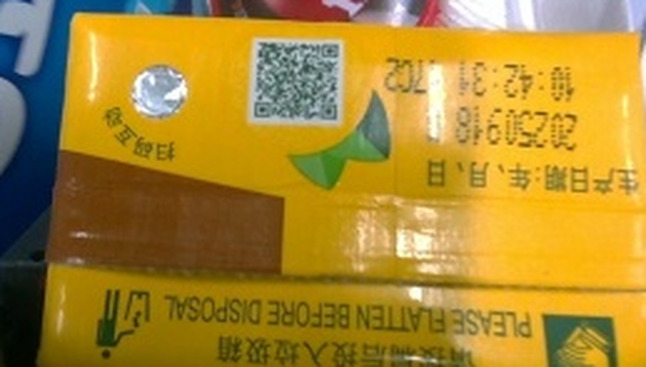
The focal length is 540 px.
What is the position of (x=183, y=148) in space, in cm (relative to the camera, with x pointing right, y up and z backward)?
(-1.9, 0.5, -7.0)

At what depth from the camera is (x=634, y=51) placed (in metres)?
0.077

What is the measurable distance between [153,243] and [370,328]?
0.029 meters

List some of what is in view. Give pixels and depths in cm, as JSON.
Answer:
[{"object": "yellow drink carton", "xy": [347, 210], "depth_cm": 6.9}]

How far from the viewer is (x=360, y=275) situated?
0.223 feet

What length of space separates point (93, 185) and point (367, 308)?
39 millimetres

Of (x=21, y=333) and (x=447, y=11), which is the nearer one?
(x=21, y=333)

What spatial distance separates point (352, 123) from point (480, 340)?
0.031m

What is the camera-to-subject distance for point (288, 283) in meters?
0.067

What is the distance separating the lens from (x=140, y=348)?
0.213 feet

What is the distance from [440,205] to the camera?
70 mm

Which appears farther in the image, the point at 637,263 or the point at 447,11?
the point at 447,11

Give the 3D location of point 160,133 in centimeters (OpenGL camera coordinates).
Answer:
(-2.2, 0.7, -7.0)

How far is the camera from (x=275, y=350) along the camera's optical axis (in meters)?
0.066

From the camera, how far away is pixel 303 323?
0.218 ft

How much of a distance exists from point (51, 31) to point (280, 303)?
68mm

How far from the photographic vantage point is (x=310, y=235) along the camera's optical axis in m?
0.068

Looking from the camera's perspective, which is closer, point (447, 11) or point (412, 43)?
point (412, 43)
